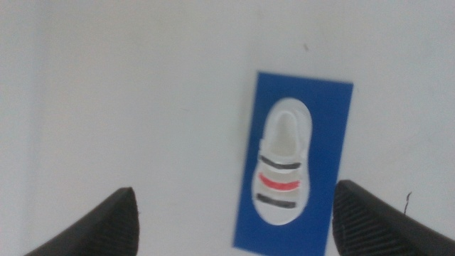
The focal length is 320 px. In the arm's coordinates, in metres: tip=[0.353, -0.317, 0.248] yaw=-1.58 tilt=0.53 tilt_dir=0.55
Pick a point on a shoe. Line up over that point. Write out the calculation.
Shoe: pixel (282, 163)
Spot straight below the gripper: (299, 167)
Error right in the picture ≈ -0.014 m
Error up in the picture ≈ 0.005 m
Picture right, in the arm's axes = (cos(yaw), sin(yaw)) = (cos(-1.58), sin(-1.58)) = (-0.009, -1.000)
Picture up, in the arm's axes = (-sin(yaw), cos(yaw)) = (1.000, -0.009)
Move = error right × picture right + error up × picture up = -0.014 × (-0.009, -1.000) + 0.005 × (1.000, -0.009) = (0.005, 0.014) m
New position = tip + move = (0.353, -0.317) + (0.005, 0.014) = (0.358, -0.303) m
Distance to move = √(0.005² + 0.014²) = 0.015 m
Lined up to begin with (within 0.02 m)? 0.015 < 0.02, so yes
